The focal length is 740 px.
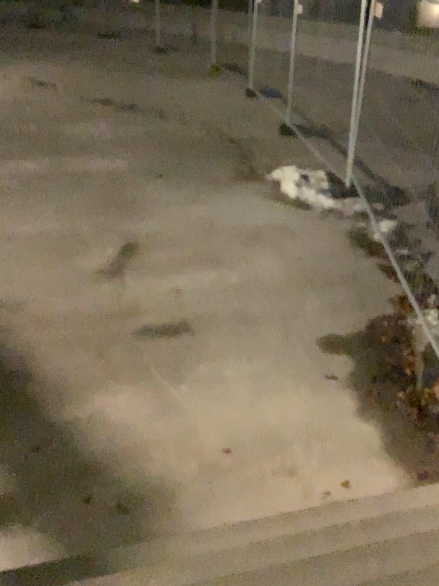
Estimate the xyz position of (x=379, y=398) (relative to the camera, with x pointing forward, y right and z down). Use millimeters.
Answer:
(4098, 883, 581)

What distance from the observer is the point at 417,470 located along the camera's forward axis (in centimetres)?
352

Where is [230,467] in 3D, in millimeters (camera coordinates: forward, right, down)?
(3548, 54, 823)

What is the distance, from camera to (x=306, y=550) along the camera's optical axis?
2.48 meters

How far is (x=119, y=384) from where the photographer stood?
417cm

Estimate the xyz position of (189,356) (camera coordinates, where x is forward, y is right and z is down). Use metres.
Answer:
(4.46, -0.18, 0.38)

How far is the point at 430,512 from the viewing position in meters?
2.62

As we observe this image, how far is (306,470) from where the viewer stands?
3513 millimetres

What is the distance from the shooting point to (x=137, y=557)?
265 centimetres

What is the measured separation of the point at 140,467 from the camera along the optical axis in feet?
11.6

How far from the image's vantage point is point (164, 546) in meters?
2.73

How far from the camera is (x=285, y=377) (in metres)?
4.30
